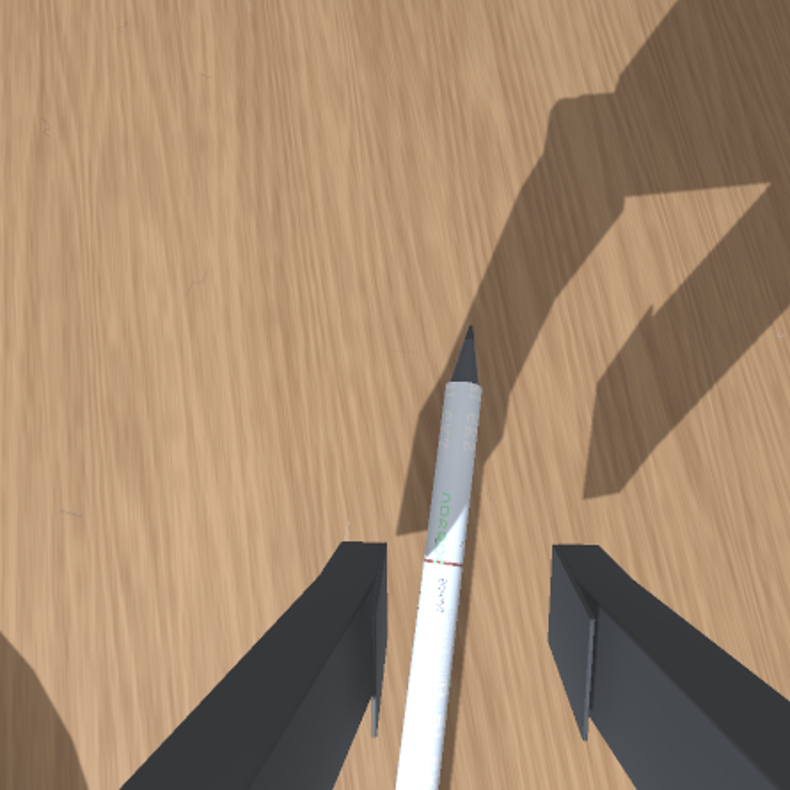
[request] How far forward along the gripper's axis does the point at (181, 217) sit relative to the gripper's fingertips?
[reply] ~0.051 metres
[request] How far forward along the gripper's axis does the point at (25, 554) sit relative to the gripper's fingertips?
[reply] ~0.010 metres
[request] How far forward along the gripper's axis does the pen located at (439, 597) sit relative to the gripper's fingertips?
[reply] ~0.013 metres
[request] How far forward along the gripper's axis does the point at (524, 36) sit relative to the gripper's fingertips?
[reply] ~0.099 metres
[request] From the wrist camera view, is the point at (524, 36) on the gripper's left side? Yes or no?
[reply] no
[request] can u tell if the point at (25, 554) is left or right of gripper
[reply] left
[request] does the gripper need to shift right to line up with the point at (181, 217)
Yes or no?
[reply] no
